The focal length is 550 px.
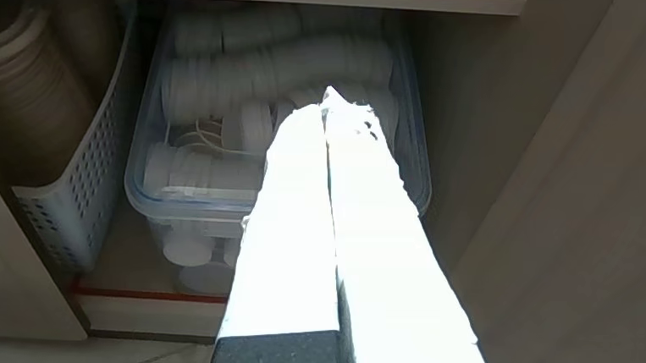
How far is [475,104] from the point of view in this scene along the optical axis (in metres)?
0.474

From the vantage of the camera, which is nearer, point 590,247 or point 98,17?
point 590,247

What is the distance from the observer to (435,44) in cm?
57.9

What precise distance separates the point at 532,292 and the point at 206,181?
0.979 ft

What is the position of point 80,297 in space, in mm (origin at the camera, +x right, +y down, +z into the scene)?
(-289, 138, 634)

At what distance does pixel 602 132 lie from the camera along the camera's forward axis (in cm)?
29.9

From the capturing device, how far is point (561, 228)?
0.345 meters

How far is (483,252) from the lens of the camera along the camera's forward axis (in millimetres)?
458

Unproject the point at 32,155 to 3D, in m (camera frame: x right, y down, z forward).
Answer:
(-0.318, -0.028, 0.571)

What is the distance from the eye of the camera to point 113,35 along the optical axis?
2.150ft

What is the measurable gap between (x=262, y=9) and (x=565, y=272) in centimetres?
51.5

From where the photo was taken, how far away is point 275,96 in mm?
611

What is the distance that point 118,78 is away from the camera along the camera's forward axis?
0.626m

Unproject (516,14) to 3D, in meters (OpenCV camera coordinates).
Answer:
(0.139, -0.120, 0.396)

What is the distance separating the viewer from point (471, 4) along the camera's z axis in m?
0.404

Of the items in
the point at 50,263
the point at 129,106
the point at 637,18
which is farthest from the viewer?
the point at 129,106

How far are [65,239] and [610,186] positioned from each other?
558 mm

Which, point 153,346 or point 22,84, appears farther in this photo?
point 153,346

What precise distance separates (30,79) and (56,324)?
0.288 meters

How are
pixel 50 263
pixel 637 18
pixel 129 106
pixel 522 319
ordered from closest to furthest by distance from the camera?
1. pixel 637 18
2. pixel 522 319
3. pixel 50 263
4. pixel 129 106

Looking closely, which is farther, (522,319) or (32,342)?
(32,342)

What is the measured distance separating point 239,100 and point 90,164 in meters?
0.184

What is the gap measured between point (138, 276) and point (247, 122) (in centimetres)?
25.6
